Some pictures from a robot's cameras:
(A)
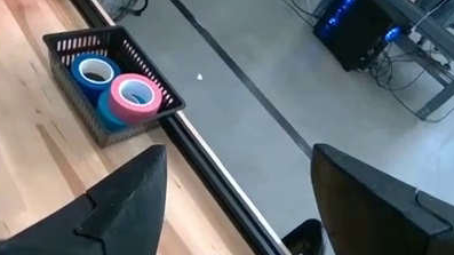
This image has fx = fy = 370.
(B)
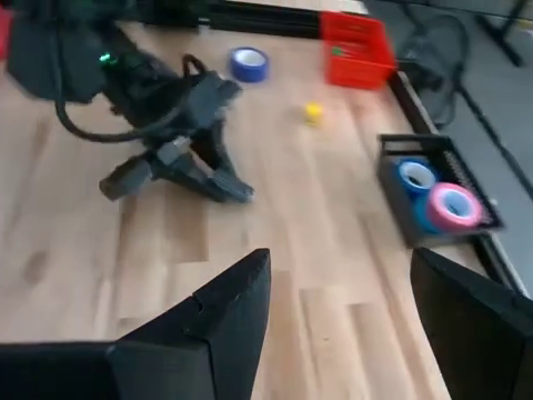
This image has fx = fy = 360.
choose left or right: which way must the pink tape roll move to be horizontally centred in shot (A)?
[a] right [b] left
[a]
